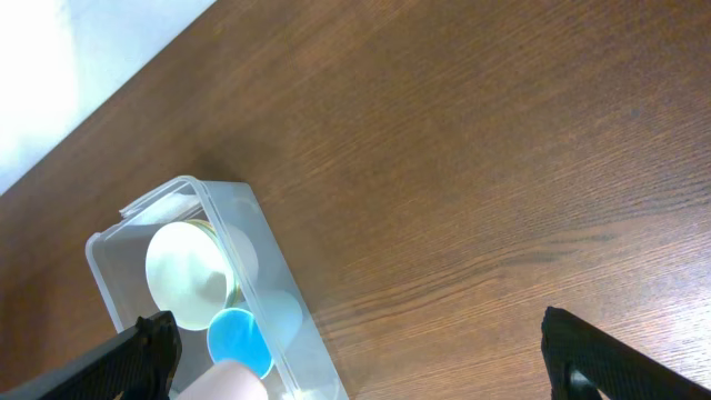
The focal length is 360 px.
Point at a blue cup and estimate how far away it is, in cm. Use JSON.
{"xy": [236, 340], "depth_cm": 35.3}
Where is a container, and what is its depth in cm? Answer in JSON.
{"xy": [220, 203], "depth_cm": 36.2}
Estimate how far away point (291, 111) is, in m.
0.41
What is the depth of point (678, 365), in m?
0.30
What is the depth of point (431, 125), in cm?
35.5
